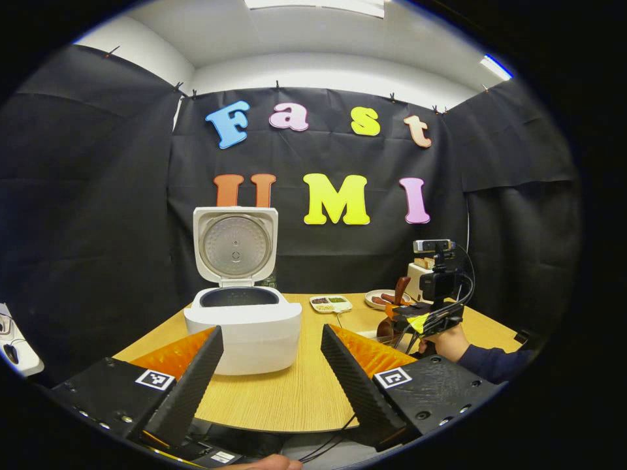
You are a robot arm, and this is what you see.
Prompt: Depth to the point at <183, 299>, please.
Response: Approximately 90.8 cm.

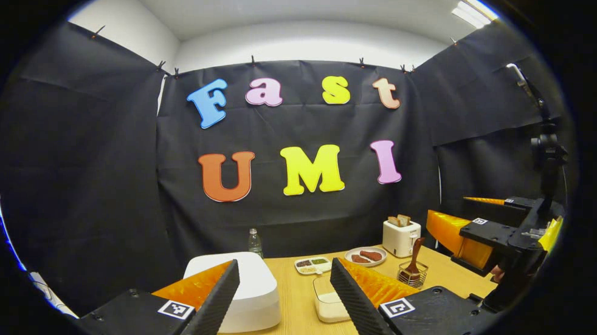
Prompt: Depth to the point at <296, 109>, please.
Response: Approximately 103.1 cm.

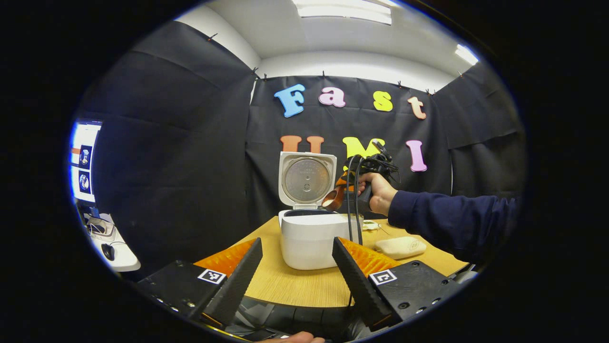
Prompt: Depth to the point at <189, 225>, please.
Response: Approximately 59.1 cm.

